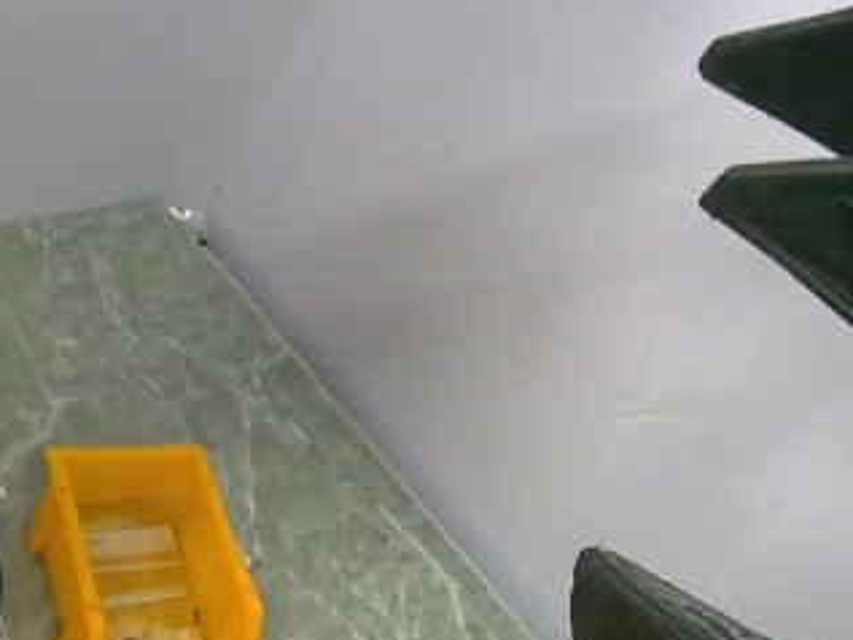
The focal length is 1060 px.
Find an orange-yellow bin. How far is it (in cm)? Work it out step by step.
Position in the image: (152, 496)
Endpoints: (55, 597), (240, 551)
Size in the image = √((240 - 55)² + (597 - 551)²) = 191 px
Actual size ≈ 12.8 cm
Distance from the camera = focal length · actual size / size in the image = 1060 · 12.8 / 191 = 71.0 cm
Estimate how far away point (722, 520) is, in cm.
80.5
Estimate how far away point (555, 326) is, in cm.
85.8
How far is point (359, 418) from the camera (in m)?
1.03
